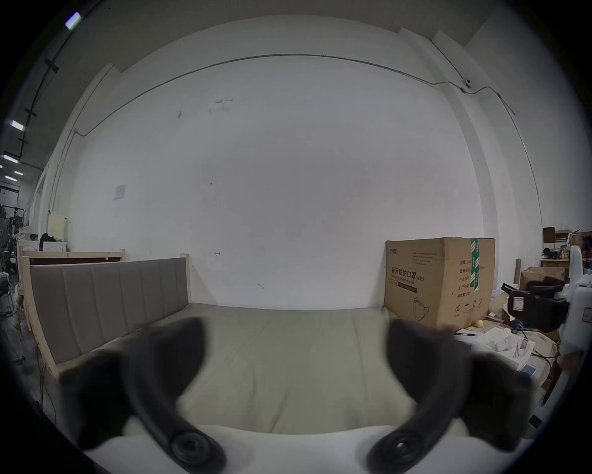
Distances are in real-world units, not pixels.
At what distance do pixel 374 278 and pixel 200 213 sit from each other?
1416 millimetres

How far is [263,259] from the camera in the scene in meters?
1.210

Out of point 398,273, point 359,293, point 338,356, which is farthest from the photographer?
point 359,293

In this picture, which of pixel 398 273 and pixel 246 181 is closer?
pixel 398 273

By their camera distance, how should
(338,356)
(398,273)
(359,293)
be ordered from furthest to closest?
1. (359,293)
2. (398,273)
3. (338,356)

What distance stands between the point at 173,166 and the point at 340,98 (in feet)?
5.461

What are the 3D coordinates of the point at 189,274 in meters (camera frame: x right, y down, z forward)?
(-0.842, 0.286, 1.192)

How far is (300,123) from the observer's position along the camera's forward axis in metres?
1.261

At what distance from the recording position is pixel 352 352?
0.607 metres

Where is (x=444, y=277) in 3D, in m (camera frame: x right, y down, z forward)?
(0.670, 0.180, 0.592)

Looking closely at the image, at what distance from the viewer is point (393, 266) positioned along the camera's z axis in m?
1.091

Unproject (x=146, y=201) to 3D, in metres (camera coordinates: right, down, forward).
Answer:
(-1.425, -0.346, 1.238)

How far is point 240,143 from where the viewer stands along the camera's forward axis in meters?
1.259

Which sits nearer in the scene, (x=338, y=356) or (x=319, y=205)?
(x=338, y=356)

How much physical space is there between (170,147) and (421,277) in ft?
7.367

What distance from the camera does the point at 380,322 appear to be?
88.6 cm

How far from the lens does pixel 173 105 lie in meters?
1.311

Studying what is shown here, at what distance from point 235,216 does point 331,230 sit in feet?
2.308

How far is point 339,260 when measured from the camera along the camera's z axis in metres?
1.205

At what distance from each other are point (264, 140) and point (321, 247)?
0.954m

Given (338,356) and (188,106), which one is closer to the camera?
(338,356)

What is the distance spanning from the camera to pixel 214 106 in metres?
1.290

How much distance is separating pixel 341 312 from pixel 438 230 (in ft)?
3.582
